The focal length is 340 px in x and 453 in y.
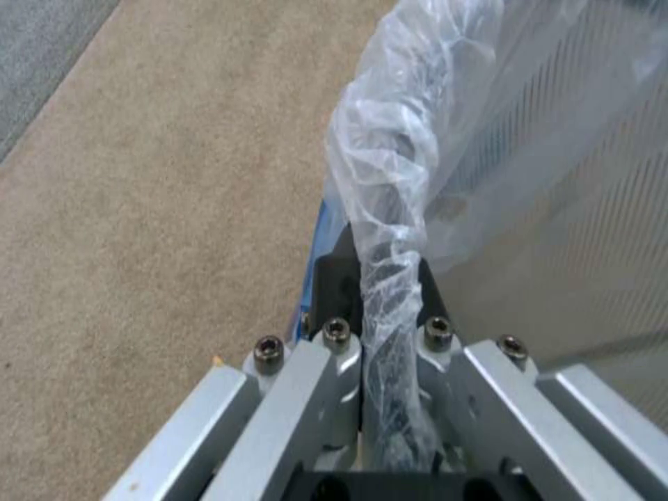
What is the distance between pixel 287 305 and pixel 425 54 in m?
0.315

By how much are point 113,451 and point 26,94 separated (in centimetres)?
52.0

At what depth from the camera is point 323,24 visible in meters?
0.581

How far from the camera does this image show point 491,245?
215mm

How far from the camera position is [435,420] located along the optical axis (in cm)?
9.9

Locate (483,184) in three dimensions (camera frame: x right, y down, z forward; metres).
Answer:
(0.079, -0.029, 0.185)

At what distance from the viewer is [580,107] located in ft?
0.541

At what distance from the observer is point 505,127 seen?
0.538 ft

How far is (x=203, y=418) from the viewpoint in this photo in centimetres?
7.4

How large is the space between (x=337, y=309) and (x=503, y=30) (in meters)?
0.099

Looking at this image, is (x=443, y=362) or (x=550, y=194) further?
(x=550, y=194)

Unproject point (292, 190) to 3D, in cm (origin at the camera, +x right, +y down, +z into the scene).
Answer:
(-5.8, -6.6, 46.2)

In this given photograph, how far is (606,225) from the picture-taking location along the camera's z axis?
0.604 ft

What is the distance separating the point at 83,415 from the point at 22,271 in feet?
0.627

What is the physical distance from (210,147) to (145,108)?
138 millimetres

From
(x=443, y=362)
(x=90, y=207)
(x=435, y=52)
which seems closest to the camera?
(x=443, y=362)

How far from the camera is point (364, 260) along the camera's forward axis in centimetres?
11.3

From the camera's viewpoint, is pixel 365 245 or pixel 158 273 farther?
pixel 158 273

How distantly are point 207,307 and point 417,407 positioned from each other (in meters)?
0.356

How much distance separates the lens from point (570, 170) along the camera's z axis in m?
0.183

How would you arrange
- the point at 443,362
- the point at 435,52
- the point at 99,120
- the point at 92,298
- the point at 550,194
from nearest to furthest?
the point at 443,362
the point at 435,52
the point at 550,194
the point at 92,298
the point at 99,120

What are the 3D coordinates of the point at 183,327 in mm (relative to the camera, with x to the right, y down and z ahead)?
(-178, 63, 400)

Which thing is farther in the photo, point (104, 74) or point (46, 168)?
point (104, 74)
